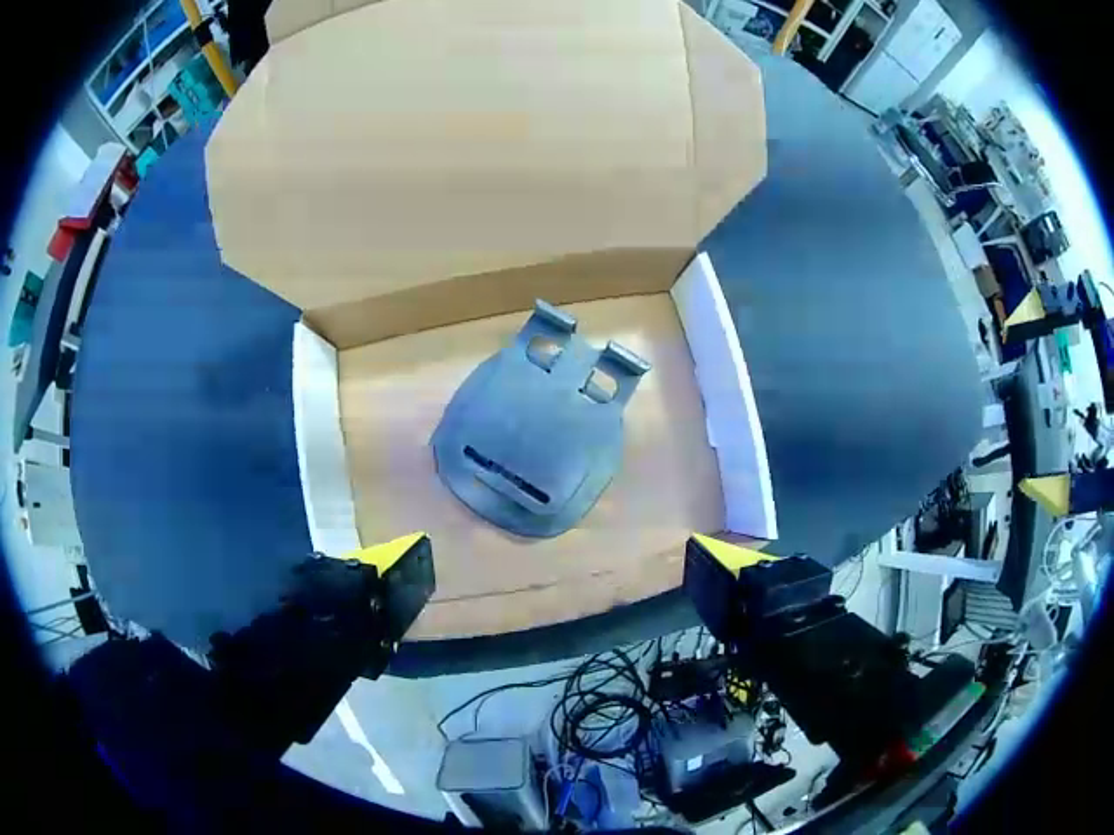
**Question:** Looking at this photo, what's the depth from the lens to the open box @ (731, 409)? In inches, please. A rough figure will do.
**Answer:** 6 inches

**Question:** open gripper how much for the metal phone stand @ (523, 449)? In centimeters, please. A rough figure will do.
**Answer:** 8 centimeters

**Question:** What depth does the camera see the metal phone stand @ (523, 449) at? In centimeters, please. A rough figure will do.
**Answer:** 15 centimeters

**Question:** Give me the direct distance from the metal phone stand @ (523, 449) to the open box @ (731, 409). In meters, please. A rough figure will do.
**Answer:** 0.09 meters

